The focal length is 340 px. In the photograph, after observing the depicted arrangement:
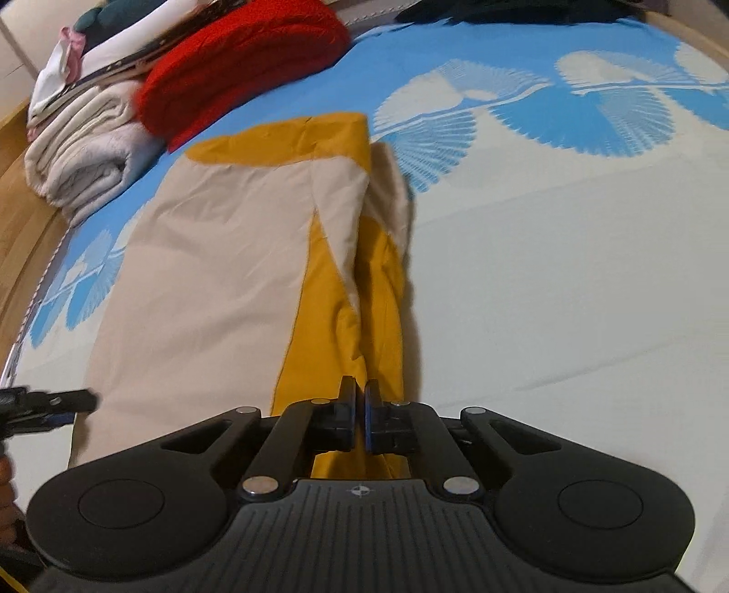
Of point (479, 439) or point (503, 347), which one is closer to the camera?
point (479, 439)

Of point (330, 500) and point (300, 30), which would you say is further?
point (300, 30)

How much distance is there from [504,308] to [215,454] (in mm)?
204

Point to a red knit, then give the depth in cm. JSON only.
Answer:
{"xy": [246, 55], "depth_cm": 60.4}

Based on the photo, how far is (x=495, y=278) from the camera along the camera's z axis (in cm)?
23.3

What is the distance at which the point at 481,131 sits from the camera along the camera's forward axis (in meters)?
0.335

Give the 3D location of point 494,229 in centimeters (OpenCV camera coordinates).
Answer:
(10.8, -6.4, 25.8)

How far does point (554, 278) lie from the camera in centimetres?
21.7

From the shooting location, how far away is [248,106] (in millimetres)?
711

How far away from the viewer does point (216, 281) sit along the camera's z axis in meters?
0.237

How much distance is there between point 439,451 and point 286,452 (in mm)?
34

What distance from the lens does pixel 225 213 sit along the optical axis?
0.268 m

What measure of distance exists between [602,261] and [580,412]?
0.117m

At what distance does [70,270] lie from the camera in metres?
0.697

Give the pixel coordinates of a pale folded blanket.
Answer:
(87, 151)

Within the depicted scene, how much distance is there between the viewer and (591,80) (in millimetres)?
324

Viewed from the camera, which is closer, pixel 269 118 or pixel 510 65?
pixel 510 65

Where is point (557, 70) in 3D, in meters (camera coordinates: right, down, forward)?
(0.299, -0.361, 0.361)

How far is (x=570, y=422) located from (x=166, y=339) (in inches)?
11.04
